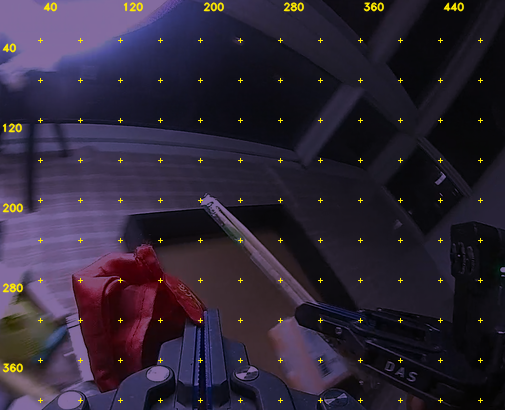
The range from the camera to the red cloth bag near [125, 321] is 10.0 cm.
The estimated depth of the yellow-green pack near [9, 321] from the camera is 15.6 cm.
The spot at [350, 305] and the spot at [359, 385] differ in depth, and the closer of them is the spot at [359, 385].
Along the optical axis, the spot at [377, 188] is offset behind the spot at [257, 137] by 59.4 cm.
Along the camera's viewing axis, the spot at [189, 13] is 42.5 cm out.
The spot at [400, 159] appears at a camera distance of 132.8 cm.
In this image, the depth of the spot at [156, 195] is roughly 45.5 cm.
